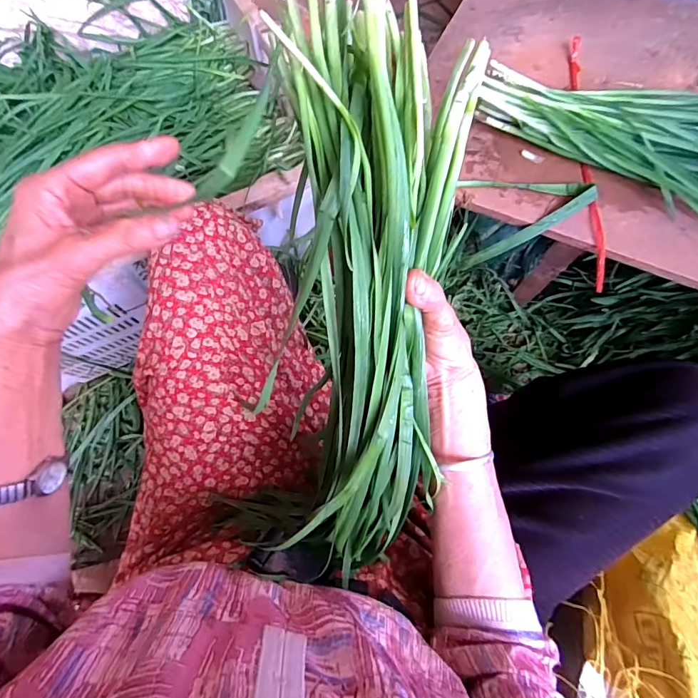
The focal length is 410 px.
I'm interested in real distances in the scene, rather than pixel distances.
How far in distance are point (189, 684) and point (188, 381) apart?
258 millimetres

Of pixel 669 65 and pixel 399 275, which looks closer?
pixel 399 275

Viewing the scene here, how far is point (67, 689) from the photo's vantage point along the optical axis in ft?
0.621

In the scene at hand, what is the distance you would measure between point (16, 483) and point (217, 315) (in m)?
0.212

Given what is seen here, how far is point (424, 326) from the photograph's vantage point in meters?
0.301

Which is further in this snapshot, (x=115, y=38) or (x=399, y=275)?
(x=115, y=38)

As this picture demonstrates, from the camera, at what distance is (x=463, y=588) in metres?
0.331

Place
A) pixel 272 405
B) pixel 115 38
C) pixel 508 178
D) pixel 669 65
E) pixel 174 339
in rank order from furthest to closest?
pixel 115 38 > pixel 669 65 > pixel 508 178 > pixel 272 405 > pixel 174 339

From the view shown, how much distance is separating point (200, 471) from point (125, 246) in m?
0.271

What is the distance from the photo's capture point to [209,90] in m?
0.645

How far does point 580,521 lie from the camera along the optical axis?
1.255 feet

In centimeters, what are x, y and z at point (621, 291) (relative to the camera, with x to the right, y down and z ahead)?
(45.8, -10.1, 73.5)

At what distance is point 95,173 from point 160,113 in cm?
47.4

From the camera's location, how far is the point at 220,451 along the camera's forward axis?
1.411 feet

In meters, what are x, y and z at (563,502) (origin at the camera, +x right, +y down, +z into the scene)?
(0.190, 0.136, 0.395)

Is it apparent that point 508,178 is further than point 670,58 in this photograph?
No

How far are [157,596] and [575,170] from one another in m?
0.587

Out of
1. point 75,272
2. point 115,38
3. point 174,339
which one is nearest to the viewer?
point 75,272

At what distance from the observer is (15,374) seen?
0.750 feet

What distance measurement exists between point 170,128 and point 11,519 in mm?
552

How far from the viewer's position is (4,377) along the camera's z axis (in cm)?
22.5

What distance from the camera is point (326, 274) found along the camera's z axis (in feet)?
0.858

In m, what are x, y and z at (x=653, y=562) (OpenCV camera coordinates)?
(0.311, 0.219, 0.465)
